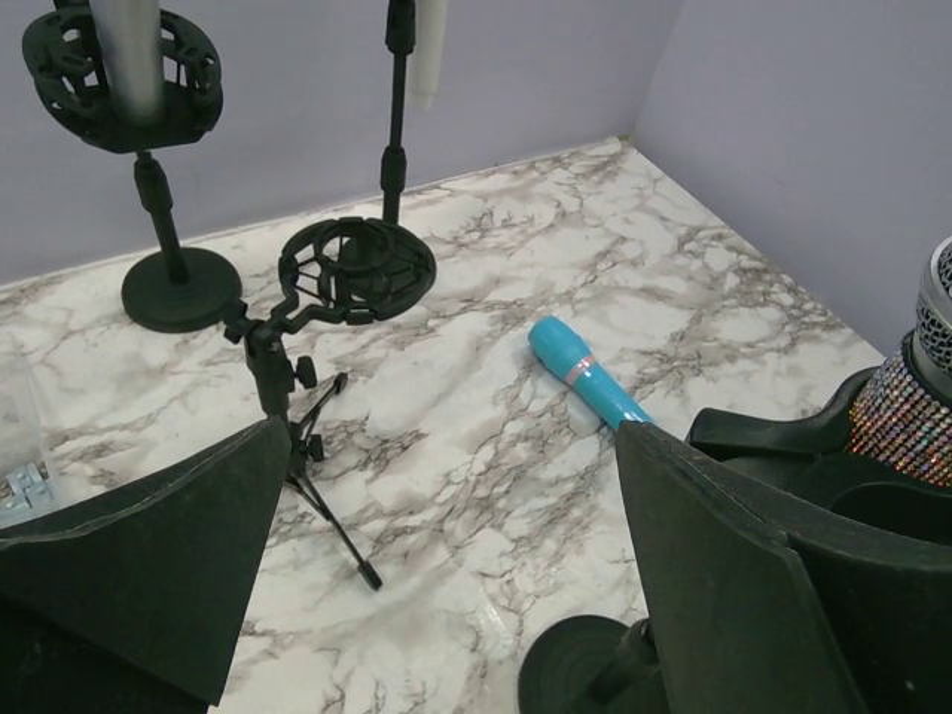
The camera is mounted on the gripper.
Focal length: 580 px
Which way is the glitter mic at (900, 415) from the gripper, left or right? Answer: Right.
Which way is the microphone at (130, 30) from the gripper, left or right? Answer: Left.
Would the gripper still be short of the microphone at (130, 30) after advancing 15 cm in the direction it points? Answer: Yes.
